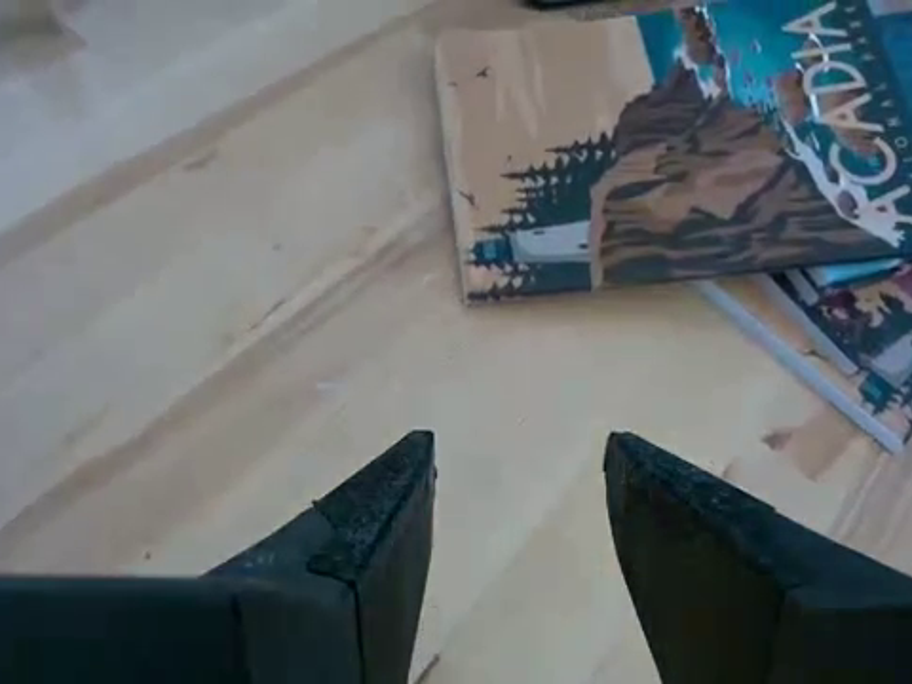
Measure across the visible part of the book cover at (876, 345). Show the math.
Actual span ≈ 7.5 cm
Endpoints: (868, 286), (891, 449)
Span in the image = √((891 - 868)² + (449 - 286)²) = 165 px
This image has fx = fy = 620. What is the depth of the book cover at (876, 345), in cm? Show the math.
Depth = focal length × actual span / span in the image = 620 × 7.5 / 165 = 28.2 cm
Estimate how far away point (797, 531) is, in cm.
6.7
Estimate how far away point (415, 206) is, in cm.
28.4
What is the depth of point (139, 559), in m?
0.200
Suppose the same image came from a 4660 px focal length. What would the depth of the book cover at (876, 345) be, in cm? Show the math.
Depth = focal length × actual span / span in the image = 4660 × 7.5 / 165 = 211.8 cm
